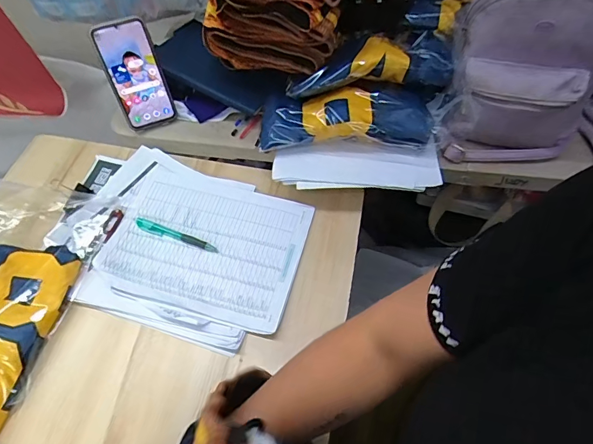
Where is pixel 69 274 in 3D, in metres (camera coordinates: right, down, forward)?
(-0.312, 0.072, 0.560)

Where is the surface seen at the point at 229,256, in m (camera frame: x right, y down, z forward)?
(-0.100, 0.051, 0.602)

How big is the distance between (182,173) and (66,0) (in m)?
0.370

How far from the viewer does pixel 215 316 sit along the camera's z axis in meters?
0.552

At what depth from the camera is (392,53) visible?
60.3cm

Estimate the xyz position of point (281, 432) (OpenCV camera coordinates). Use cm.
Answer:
(-1.3, 18.5, 35.9)

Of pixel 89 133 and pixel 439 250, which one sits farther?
pixel 89 133

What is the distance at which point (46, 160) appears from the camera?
0.679 metres

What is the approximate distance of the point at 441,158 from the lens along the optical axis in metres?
0.626

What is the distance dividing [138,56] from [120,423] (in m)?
0.518

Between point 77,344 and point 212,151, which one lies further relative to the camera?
point 212,151

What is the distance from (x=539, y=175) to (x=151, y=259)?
58.8cm

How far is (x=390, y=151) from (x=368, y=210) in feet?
1.260

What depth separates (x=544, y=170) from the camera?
60.7 cm

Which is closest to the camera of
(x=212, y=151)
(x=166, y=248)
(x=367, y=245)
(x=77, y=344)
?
(x=77, y=344)

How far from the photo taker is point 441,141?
1.988 ft

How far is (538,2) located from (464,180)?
0.818 feet

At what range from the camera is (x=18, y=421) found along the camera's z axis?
0.478 metres

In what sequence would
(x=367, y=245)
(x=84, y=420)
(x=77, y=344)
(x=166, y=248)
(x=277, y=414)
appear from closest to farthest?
1. (x=277, y=414)
2. (x=84, y=420)
3. (x=77, y=344)
4. (x=166, y=248)
5. (x=367, y=245)

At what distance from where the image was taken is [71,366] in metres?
0.515

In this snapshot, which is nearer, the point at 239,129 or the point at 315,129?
the point at 315,129

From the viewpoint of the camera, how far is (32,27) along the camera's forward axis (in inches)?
45.47

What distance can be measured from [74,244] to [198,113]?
29.3 cm
